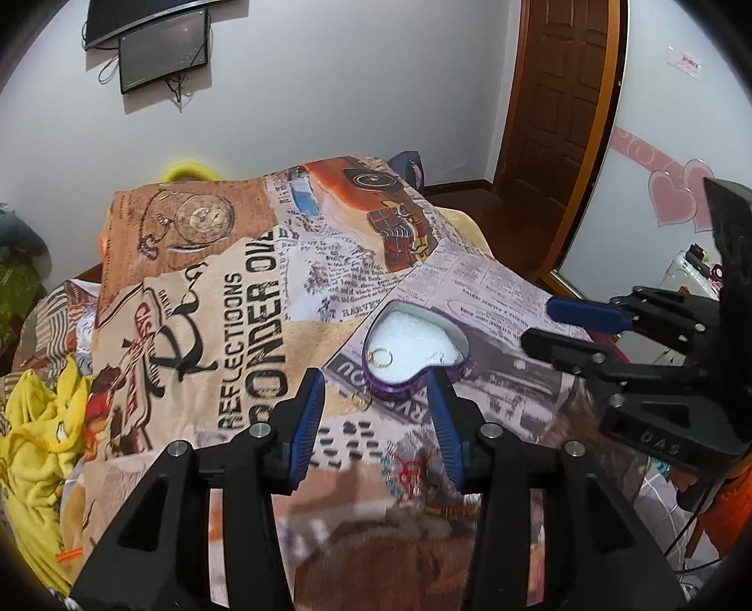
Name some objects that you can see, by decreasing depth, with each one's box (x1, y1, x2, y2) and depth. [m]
1. gold ring: [351, 389, 373, 411], 0.252 m
2. purple heart-shaped box: [361, 300, 470, 401], 0.236 m

